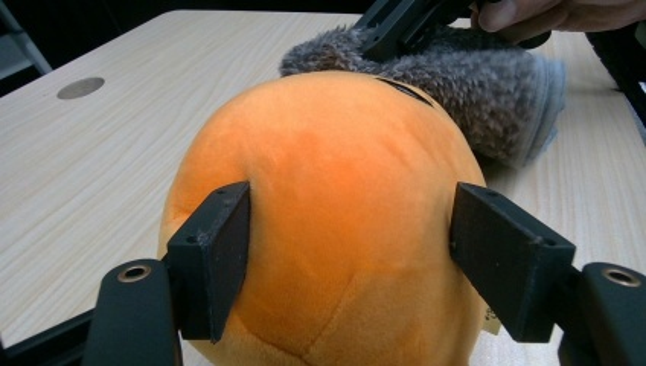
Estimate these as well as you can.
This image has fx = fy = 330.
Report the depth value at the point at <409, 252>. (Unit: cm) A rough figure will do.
8
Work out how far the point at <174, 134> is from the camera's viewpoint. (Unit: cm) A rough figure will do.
28
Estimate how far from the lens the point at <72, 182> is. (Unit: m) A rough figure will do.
0.25
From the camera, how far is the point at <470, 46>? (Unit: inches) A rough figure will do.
7
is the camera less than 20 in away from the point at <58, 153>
yes
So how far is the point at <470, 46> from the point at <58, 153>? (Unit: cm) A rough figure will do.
33
